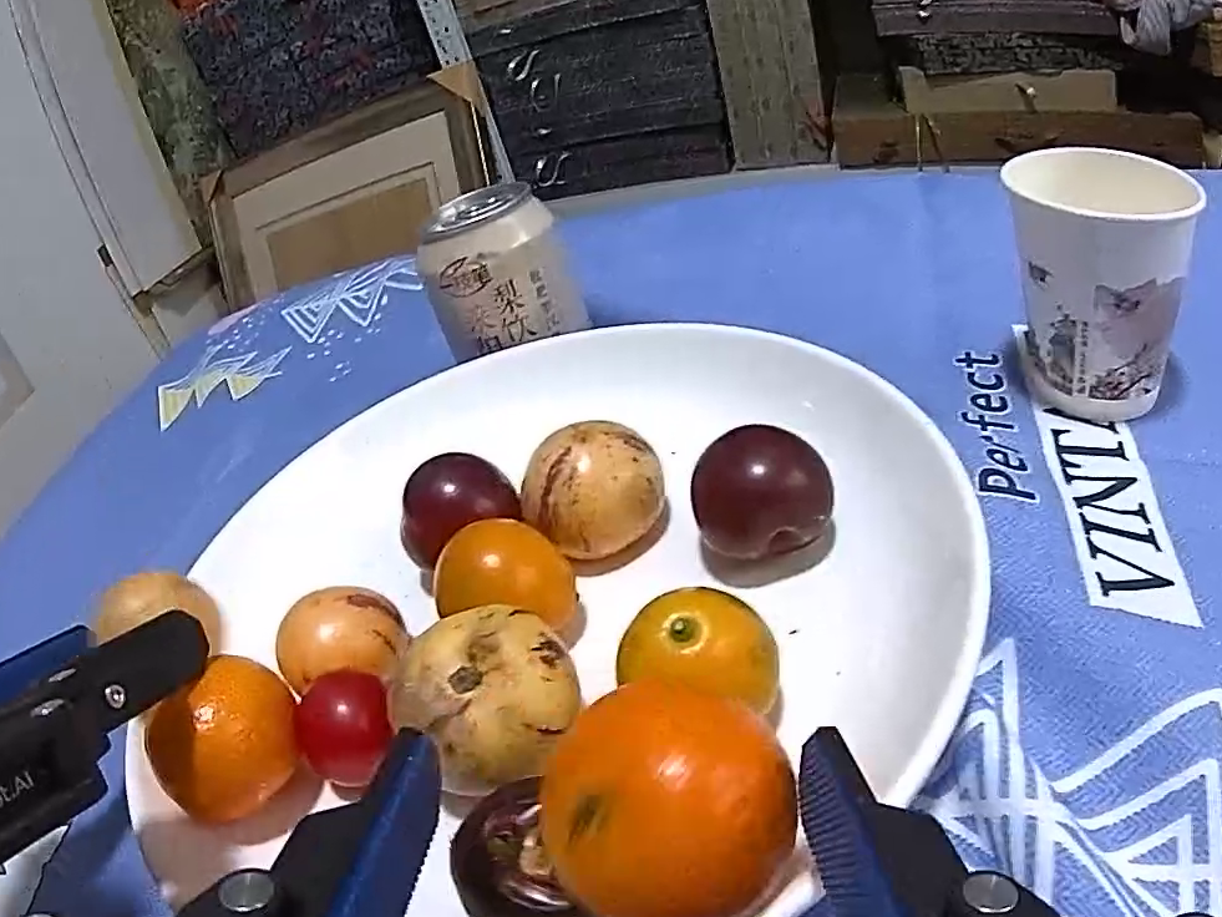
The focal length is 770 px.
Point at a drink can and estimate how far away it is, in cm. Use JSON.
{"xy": [498, 272], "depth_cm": 29.6}
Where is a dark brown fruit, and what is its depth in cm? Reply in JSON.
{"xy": [511, 880], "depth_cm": 14.3}
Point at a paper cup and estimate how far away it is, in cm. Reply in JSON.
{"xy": [1100, 272], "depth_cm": 19.4}
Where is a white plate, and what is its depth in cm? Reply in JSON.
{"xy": [877, 496], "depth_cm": 21.2}
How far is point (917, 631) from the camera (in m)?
0.172
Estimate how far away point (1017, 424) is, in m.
0.245
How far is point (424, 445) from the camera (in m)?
0.300
